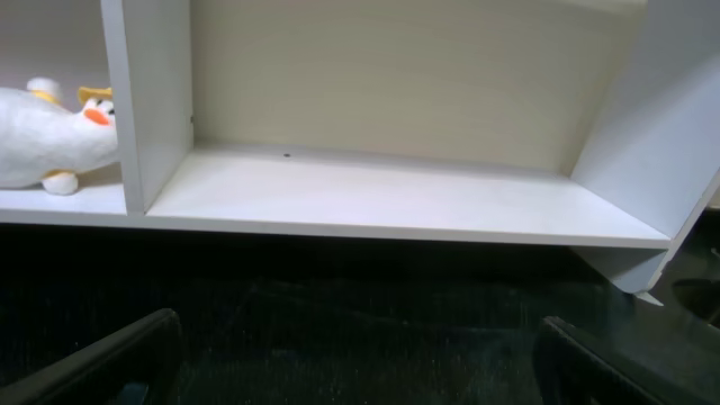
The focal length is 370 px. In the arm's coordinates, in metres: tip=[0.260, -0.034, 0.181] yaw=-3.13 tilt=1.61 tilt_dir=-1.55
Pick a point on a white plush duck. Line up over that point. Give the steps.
White plush duck: at (51, 128)
Where the gripper would land: below the picture
Offset right in the picture ~ -0.249 m
Offset up in the picture ~ 0.211 m
Picture right, in the arm's axes = (cos(yaw), sin(yaw)) = (cos(-3.13), sin(-3.13)) = (-1.000, -0.012)
Picture up, in the arm's axes = (-sin(yaw), cos(yaw)) = (0.012, -1.000)
Move = offset right * picture right + offset up * picture up = -0.249 * (-1.000, -0.012) + 0.211 * (0.012, -1.000) = (0.252, -0.208) m
Goal = tip + move = (0.260, -0.034) + (0.252, -0.208) = (0.512, -0.242) m
Length of the move = sqrt(0.252**2 + (-0.208)**2) = 0.327 m
Lined up before the move (within 0.02 m)? 0.327 >= 0.02, so no
